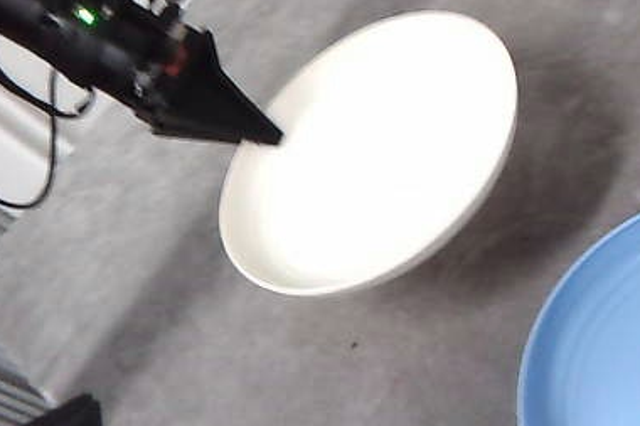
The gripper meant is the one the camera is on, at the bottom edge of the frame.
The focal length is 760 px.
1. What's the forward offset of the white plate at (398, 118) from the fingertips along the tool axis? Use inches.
~13.8in
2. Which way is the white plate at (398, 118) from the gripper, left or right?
right
